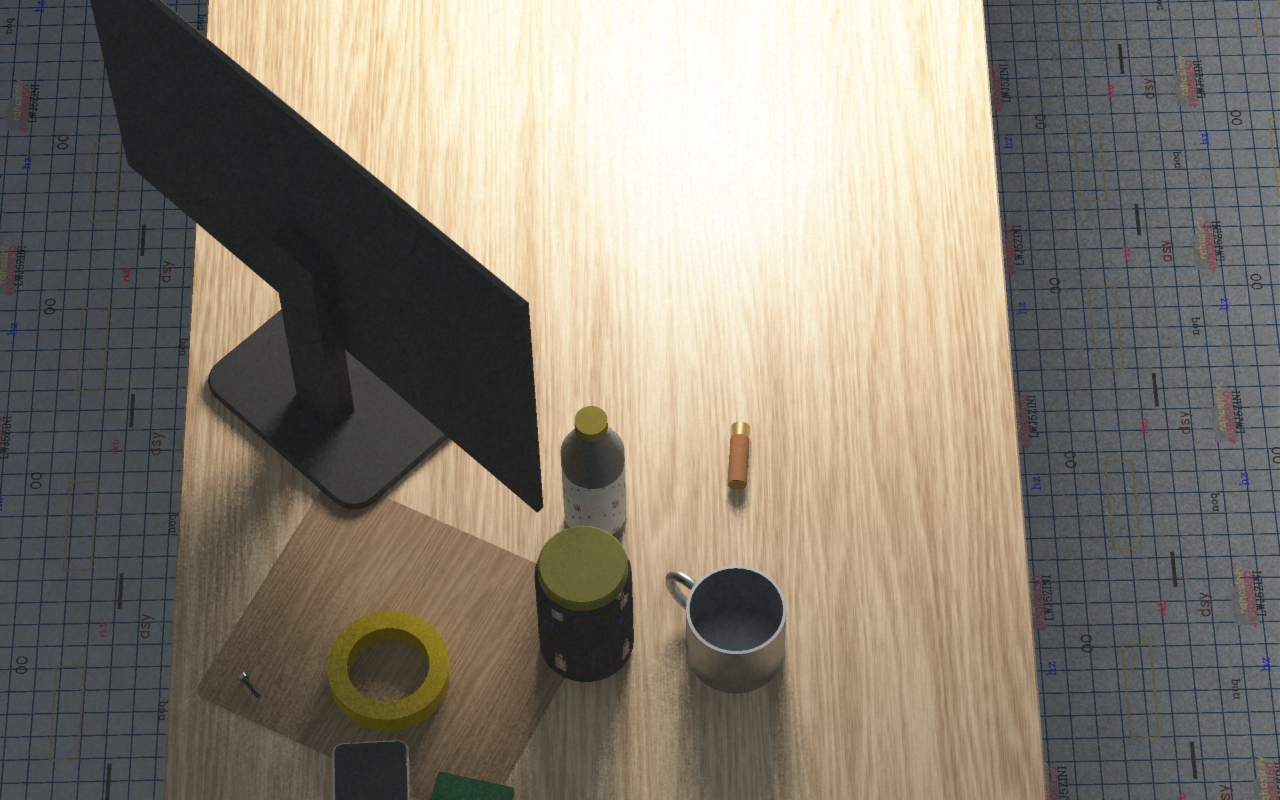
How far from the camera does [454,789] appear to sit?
3.325 metres

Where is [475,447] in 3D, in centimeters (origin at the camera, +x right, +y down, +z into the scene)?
(-15.0, 4.3, 338.1)

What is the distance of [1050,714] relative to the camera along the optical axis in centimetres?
427.0

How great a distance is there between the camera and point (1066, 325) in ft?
14.911

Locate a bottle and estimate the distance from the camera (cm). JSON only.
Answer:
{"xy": [594, 474], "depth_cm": 338.0}

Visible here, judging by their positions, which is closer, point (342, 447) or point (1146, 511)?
point (342, 447)

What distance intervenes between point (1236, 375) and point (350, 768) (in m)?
1.551

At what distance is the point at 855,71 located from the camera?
377.4 cm

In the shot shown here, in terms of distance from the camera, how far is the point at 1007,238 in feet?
15.132

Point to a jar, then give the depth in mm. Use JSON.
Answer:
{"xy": [584, 604], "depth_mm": 3288}

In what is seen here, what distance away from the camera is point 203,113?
3334 mm

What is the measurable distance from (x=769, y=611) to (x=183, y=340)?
52.67 inches

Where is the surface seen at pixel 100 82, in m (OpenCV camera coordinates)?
(-0.692, -0.407, 4.755)

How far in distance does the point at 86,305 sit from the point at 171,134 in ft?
3.870

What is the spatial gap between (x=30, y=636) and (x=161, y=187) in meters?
0.958

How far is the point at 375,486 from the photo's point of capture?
3.516 metres

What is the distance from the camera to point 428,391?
337.6cm

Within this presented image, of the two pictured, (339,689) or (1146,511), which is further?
(1146,511)
